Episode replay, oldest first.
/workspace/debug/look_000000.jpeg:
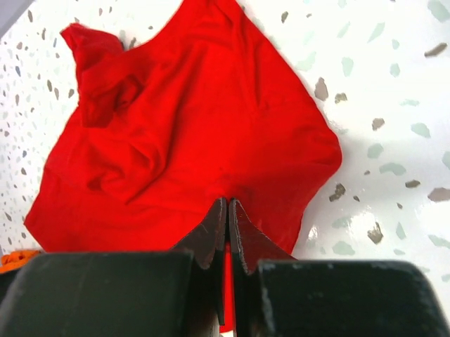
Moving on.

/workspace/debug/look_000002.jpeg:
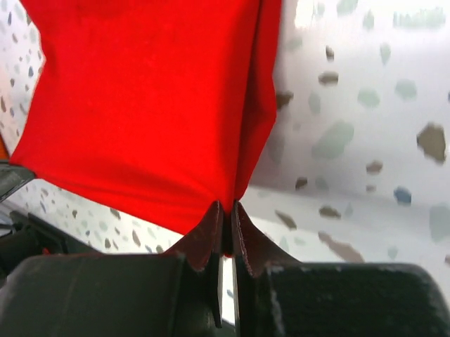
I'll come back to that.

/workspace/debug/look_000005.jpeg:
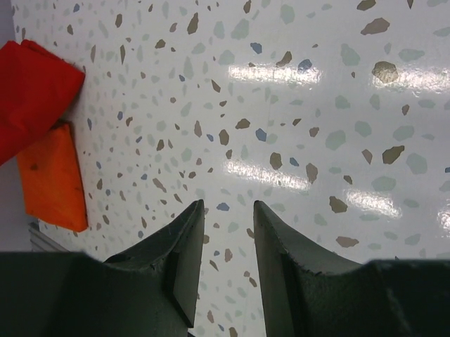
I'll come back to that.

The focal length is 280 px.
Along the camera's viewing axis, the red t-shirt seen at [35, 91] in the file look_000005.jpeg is 462 millimetres out.
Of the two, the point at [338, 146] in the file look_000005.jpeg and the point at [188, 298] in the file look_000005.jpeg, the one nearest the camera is the point at [188, 298] in the file look_000005.jpeg.
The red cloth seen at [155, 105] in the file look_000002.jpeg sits 200 millimetres from the camera.
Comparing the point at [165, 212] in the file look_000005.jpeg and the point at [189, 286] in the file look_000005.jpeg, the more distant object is the point at [165, 212] in the file look_000005.jpeg.
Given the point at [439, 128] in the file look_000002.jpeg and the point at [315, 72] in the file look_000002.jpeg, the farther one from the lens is the point at [315, 72] in the file look_000002.jpeg.
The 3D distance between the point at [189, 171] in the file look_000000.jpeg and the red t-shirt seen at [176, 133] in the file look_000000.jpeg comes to 47 millimetres.
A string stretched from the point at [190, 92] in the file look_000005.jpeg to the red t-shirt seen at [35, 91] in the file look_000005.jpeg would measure 306 millimetres.
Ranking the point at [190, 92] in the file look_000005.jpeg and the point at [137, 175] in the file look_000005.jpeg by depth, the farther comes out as the point at [137, 175] in the file look_000005.jpeg.
